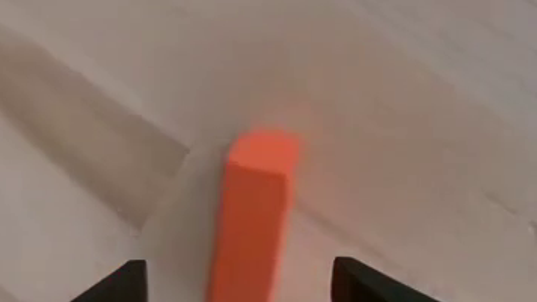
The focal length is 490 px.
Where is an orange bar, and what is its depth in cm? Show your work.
Position in the image: (261, 160)
Opposite edges: (212, 256), (276, 265)
Span in pixels = sqrt((276 - 212)^2 + (265 - 256)^2) = 65 px
True span ≈ 1.4 cm
Depth = focal length * true span / span in pixels = 490 * 1.4 / 65 = 10.6 cm
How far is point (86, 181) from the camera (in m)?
0.148
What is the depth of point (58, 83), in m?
0.139
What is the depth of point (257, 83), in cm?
12.5
